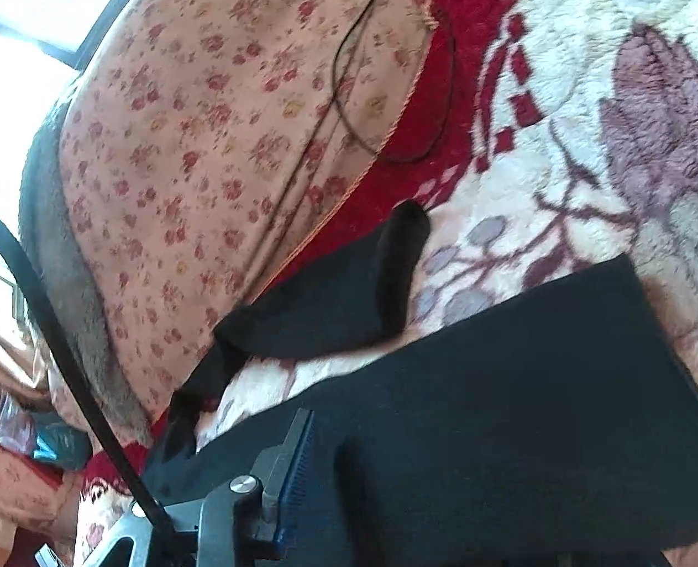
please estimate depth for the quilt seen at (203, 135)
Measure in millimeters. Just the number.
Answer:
413
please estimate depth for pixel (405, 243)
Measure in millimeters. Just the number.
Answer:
215
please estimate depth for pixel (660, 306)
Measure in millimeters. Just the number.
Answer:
86
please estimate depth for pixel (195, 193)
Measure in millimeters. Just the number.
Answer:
427
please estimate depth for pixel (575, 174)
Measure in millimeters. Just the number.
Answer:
146
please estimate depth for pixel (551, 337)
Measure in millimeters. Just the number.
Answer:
106
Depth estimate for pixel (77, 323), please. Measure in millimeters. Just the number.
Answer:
535
